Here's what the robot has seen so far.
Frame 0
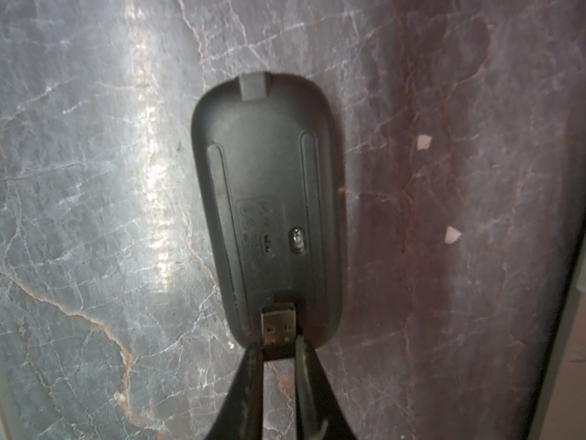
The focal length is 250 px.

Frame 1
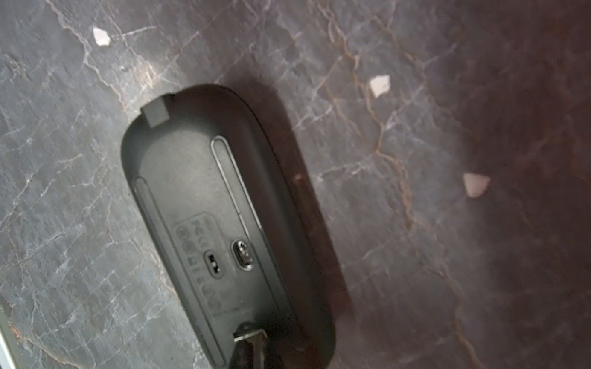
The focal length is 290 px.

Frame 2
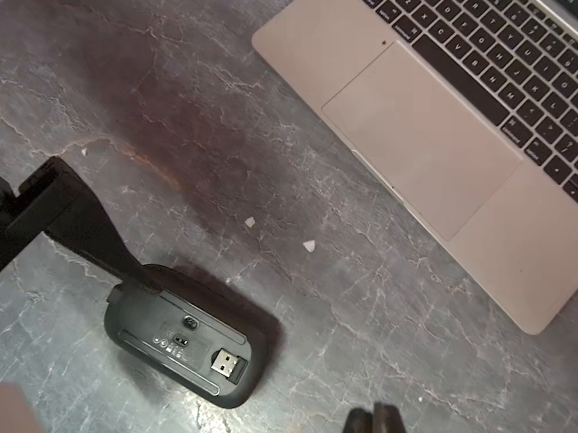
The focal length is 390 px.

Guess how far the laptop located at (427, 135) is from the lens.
Around 28.2 cm.
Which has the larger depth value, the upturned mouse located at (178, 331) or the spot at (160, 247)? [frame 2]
The spot at (160, 247), I'd say.
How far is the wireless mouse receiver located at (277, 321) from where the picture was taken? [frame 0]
9.6 cm, roughly.
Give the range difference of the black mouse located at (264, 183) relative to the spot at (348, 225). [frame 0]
-3.7 cm, approximately.
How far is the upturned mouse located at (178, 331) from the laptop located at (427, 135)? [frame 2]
The distance is about 21.7 cm.
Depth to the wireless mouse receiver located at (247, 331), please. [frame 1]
Looks like 9.7 cm.
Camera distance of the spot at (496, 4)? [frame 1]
About 10.9 cm from the camera.
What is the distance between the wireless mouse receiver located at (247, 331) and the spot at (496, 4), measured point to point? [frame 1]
Looks like 13.3 cm.
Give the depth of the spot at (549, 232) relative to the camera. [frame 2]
Roughly 24.7 cm from the viewpoint.
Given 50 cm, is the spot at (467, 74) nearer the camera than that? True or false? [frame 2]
True
